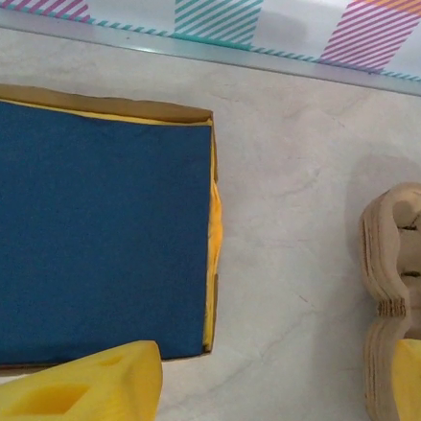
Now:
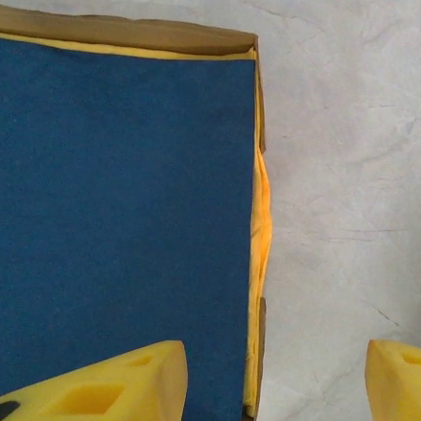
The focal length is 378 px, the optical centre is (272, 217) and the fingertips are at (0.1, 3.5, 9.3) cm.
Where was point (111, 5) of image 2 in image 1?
[114, 90]
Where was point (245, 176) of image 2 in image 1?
[204, 199]
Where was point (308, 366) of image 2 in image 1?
[250, 336]
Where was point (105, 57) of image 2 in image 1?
[113, 122]
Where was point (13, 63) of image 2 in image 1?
[52, 125]
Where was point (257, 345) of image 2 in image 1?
[212, 305]
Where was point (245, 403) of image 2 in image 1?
[204, 343]
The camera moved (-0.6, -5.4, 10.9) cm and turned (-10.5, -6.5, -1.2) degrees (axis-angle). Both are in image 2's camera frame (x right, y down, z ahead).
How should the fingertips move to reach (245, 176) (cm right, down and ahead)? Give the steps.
In image 1: (204, 199)
Lens distortion: small
With the camera's turn undone = (204, 199) rotated by (10.5, 6.5, 1.2) degrees = (248, 128)
Shift in y = 128 - 176 = -48 px
Pixels from centre = 128 - 217 = -89 px
Depth = (focal length * move down - pixels from centre * move ahead) / shift = (378 * (-5.4) - (-89) * 10.9) / (-48) = (-2041.2 - (-970.1)) / (-48) = -1071.1 / (-48) = 22.3 cm
Right of the camera = (x - centre x) * depth / focal length = (245 - 272) * 22.3 / 378 = -1.6 cm
Down from the camera = (y - centre y) * depth / focal length = (176 - 217) * 22.3 / 378 = -2.4 cm
Offset = (right, down, depth) - fingertips = (-1.6, -2.4, 22.3) - (0.1, 3.5, 9.3) = (-1.7, -5.9, 13.0) cm
Between the fingers? no
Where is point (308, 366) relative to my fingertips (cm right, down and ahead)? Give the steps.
In image 1: (250, 336)
Lens distortion: small
With the camera's turn undone = (250, 336) rotated by (10.5, 6.5, 1.2) degrees = (291, 263)
Shift in y = 263 - 366 = -103 px
Pixels from centre = 263 - 217 = 46 px
Depth = (focal length * move down - pixels from centre * move ahead) / shift = (378 * (-5.4) - 46 * 10.9) / (-103) = (-2041.2 - 501.4) / (-103) = -2542.6 / (-103) = 24.7 cm
Right of the camera = (x - centre x) * depth / focal length = (308 - 272) * 24.7 / 378 = 2.4 cm
Down from the camera = (y - centre y) * depth / focal length = (366 - 217) * 24.7 / 378 = 9.7 cm
Offset = (right, down, depth) - fingertips = (2.4, 9.7, 24.7) - (0.1, 3.5, 9.3) = (2.3, 6.2, 15.4) cm
Between the fingers? no
